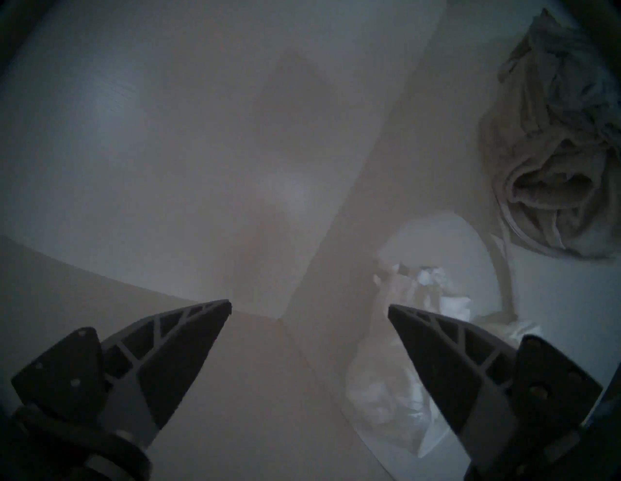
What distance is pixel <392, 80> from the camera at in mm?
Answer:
483 millimetres
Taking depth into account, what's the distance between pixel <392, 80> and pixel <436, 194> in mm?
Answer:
307 millimetres
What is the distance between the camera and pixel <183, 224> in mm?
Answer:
378 millimetres
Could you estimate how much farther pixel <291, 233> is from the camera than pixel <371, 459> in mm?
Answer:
217 millimetres
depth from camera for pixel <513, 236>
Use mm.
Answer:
255 millimetres
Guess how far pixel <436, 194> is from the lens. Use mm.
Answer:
360 millimetres
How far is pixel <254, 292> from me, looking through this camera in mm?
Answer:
488 millimetres
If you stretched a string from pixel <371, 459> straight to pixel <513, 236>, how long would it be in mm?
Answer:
345 millimetres
